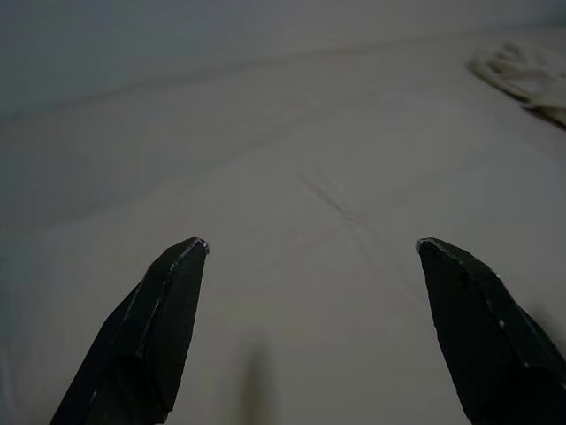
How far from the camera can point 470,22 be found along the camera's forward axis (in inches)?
35.05

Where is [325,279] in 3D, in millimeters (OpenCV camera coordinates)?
(27, 47, 254)

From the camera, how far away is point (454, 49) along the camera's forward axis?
849 mm

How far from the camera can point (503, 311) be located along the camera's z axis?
72 mm

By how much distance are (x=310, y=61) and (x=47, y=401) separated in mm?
765

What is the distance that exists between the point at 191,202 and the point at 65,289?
0.108 metres

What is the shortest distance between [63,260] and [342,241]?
20.7 cm

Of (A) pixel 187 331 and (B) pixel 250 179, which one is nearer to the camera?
(A) pixel 187 331

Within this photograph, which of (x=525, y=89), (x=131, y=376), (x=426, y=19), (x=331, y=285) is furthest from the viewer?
(x=426, y=19)

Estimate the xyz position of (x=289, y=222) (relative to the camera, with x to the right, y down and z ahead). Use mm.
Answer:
(3, 9, 284)

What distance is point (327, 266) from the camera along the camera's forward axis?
0.260 metres

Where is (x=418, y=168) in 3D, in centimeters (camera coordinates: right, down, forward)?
(12.3, -4.0, 33.4)

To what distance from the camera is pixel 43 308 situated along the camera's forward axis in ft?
0.790

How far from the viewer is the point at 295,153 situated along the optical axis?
0.341 metres

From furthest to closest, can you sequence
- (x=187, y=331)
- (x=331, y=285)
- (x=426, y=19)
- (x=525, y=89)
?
1. (x=426, y=19)
2. (x=525, y=89)
3. (x=331, y=285)
4. (x=187, y=331)

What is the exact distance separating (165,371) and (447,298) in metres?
0.069

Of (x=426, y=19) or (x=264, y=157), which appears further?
(x=426, y=19)

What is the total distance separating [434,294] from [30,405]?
0.762ft

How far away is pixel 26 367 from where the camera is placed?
219 mm

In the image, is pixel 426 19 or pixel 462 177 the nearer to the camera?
pixel 462 177

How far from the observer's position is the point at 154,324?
0.071 metres

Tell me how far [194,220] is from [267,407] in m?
0.145

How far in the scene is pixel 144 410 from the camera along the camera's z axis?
0.072 meters
